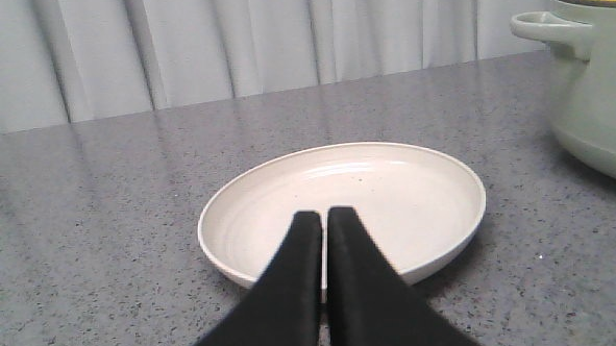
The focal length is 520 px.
fingertips to the white plate at pixel (417, 198) along approach axis = 0.237 m
left/right shift for the white plate at pixel (417, 198) = right: 0.076 m
